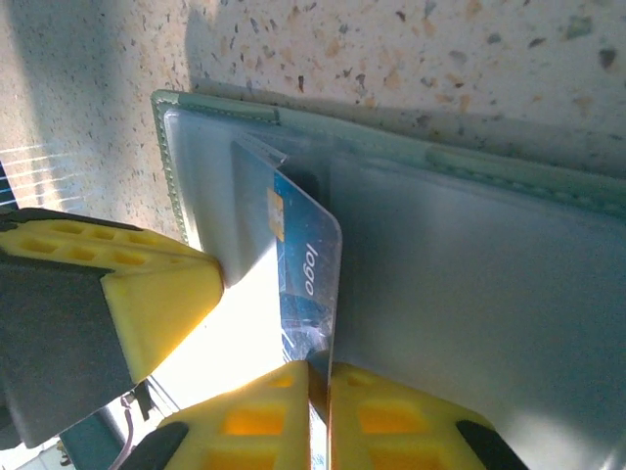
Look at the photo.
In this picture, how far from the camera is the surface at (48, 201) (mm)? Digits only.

359

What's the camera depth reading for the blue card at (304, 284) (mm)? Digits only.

89

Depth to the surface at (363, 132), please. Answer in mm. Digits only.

81

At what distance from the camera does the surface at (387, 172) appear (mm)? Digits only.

78

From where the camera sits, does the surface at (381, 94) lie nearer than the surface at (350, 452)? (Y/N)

N

